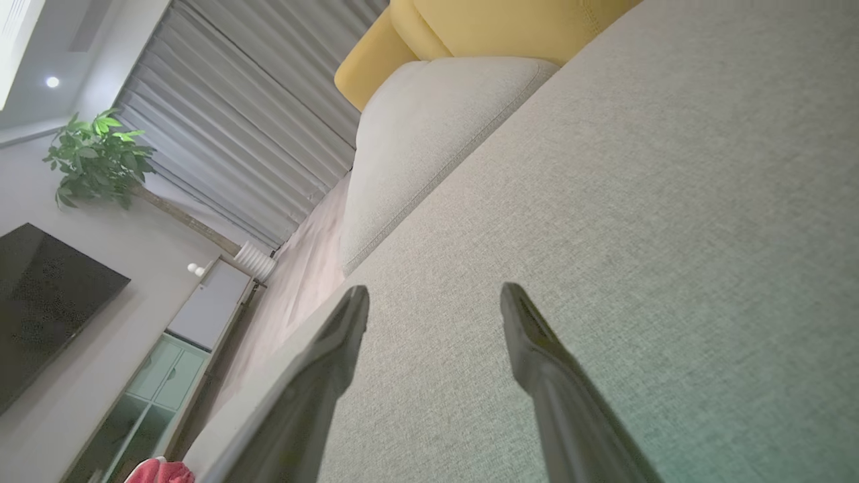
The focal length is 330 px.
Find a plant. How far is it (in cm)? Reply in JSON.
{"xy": [94, 157], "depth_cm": 256.7}
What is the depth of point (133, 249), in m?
2.695
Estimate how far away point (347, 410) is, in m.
0.252
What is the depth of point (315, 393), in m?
0.071
